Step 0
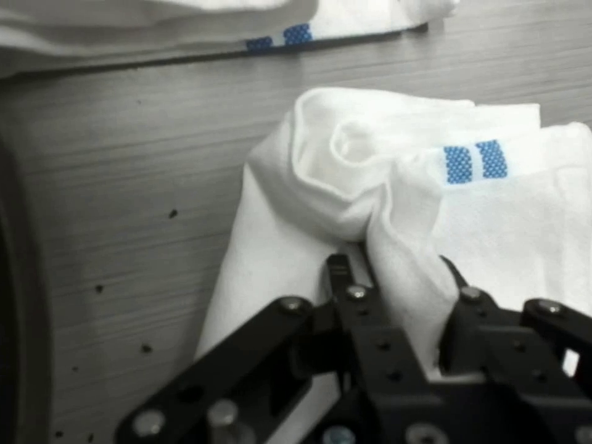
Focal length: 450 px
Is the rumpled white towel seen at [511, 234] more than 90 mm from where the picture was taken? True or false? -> True
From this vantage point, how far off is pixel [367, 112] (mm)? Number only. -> 158
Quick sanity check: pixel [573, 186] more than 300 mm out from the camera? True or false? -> False
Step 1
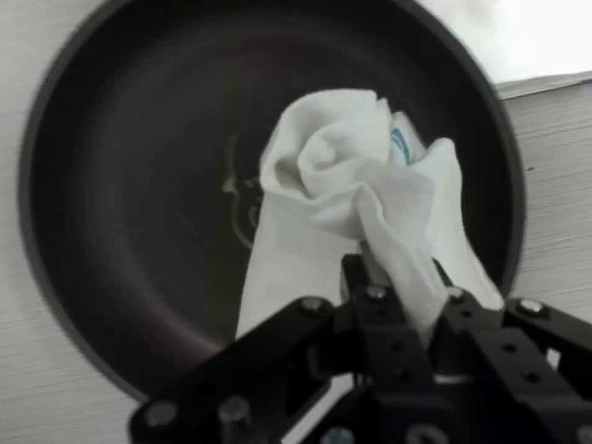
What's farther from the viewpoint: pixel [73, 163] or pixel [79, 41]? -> pixel [73, 163]
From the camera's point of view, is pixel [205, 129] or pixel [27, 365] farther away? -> pixel [27, 365]
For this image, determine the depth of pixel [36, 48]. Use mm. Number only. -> 320
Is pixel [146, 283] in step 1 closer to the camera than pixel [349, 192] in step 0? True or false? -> False
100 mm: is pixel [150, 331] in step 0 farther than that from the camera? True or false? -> True
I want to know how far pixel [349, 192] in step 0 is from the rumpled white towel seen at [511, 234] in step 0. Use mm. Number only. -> 69
